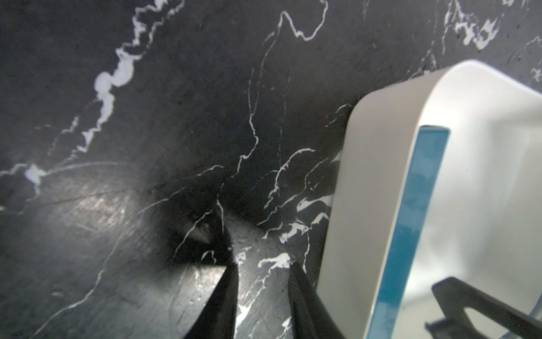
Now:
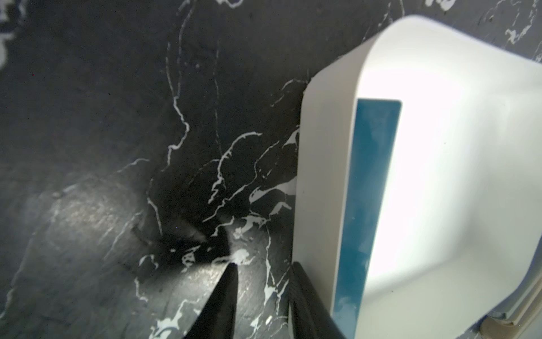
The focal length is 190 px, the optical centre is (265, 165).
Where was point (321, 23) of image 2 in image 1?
[375, 57]
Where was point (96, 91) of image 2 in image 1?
[193, 106]
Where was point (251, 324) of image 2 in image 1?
[283, 324]
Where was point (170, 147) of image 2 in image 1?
[241, 157]
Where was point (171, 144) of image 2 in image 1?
[242, 154]
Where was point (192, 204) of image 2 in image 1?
[251, 208]
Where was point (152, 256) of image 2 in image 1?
[212, 252]
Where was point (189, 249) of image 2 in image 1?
[243, 249]
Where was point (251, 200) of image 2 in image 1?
[298, 209]
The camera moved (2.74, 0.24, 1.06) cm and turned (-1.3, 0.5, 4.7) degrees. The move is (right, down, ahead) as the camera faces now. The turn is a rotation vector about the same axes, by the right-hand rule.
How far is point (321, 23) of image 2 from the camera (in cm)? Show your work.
Same point in image 1: (375, 57)
Lens distortion: small, but non-square pixels can throw off triangulation
Depth by eye ≈ 9.5 cm
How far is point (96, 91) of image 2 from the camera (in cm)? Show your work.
Same point in image 1: (193, 106)
Lens distortion: small
Corrected for the turn = (193, 106) rotated by (1.3, -0.5, -4.7) degrees = (186, 107)
Shift in x = 186 − 96 = 90 px
Pixels from centre = 186 − 265 = -79 px
Depth = (focal length × move right − pixels from centre × move ahead) ÷ shift = (190 × 2.74 − (-79) × 1.06) ÷ 90 = (520.6 − (-83.74)) ÷ 90 = 604.34 ÷ 90 = 6.7 cm
